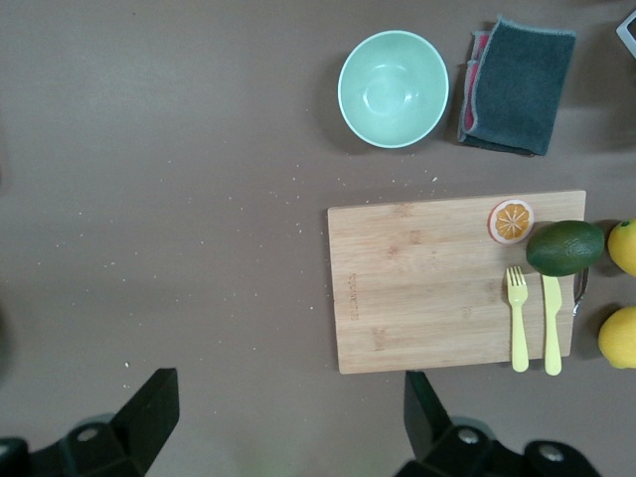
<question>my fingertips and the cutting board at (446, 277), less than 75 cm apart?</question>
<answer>Yes</answer>
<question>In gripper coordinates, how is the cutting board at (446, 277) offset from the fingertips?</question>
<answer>18.1 cm to the right, 3.0 cm down, 34.1 cm forward</answer>
